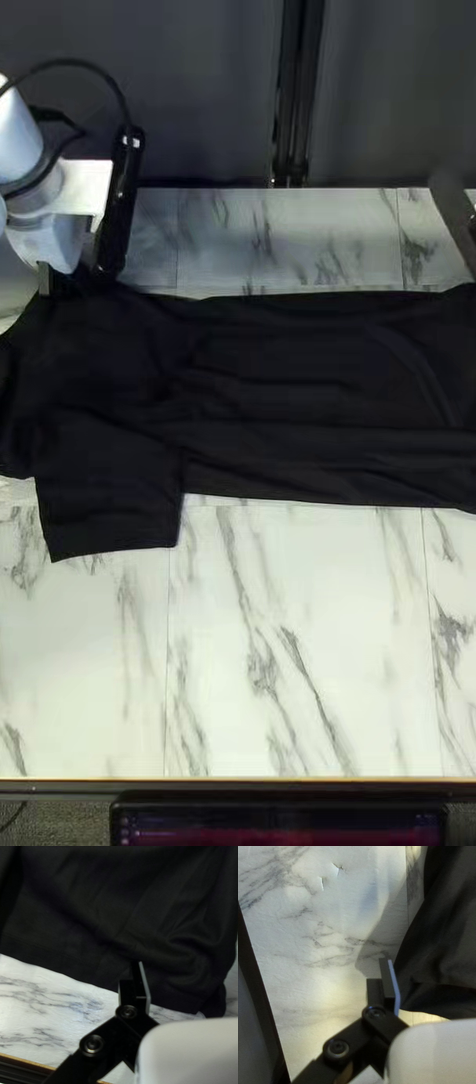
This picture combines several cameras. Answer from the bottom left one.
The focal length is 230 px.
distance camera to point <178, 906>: 22 centimeters
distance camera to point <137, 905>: 21 centimeters
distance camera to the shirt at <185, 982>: 24 centimeters
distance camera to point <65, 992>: 24 centimeters
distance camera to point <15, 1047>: 27 centimeters
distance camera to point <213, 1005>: 25 centimeters
